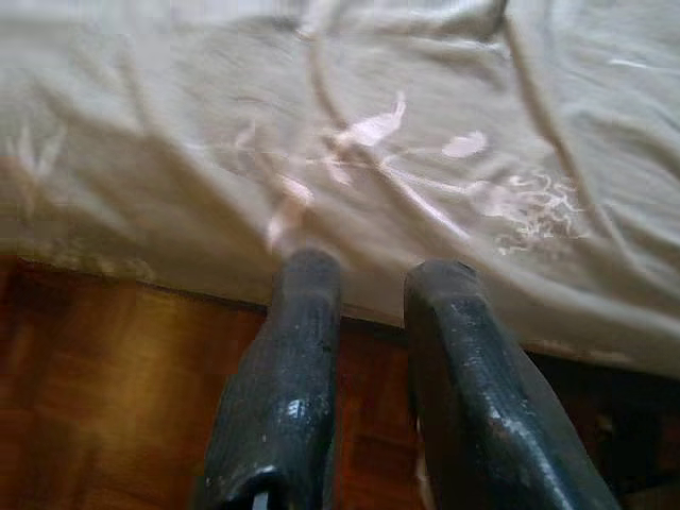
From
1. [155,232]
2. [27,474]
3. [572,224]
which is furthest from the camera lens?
[27,474]

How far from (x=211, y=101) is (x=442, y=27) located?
0.538 feet

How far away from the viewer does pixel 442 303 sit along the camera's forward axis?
73 millimetres

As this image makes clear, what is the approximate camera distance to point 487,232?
0.870 ft

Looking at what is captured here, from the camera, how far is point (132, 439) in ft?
2.682

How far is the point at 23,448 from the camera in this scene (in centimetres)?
83.2

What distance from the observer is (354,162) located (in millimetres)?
275

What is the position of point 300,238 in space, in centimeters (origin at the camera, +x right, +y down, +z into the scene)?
(-2.8, -1.1, 28.4)

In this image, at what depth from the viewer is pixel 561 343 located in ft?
0.952

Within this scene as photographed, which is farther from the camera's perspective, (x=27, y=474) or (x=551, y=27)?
(x=27, y=474)

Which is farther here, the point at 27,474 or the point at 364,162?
the point at 27,474

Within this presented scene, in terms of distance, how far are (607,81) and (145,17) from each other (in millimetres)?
316

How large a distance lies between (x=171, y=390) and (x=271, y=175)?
2.229 feet

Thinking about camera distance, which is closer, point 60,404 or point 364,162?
point 364,162

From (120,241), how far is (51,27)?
0.158m

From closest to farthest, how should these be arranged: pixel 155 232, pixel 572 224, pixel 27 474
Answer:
pixel 572 224, pixel 155 232, pixel 27 474

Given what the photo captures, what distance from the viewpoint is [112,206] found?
0.982 feet

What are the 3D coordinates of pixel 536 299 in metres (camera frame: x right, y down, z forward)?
(0.120, 0.027, 0.267)

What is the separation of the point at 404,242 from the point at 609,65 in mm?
179

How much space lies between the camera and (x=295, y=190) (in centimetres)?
27.9

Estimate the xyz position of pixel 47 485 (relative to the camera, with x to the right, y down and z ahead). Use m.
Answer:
(-0.571, 0.443, 0.823)

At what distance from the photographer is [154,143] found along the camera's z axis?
0.283 m

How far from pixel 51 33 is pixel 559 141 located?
0.354 m
